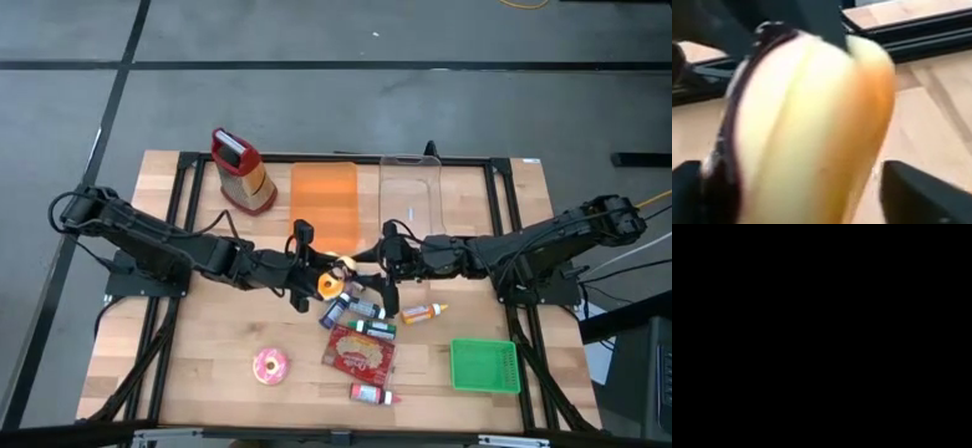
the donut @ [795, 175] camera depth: 9.2 centimetres
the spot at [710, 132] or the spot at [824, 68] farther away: the spot at [710, 132]
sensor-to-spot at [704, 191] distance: 9.8 centimetres
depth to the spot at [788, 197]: 9.2 centimetres
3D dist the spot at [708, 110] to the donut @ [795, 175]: 49.0 centimetres
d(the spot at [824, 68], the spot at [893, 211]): 3.4 centimetres
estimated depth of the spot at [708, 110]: 56.4 centimetres
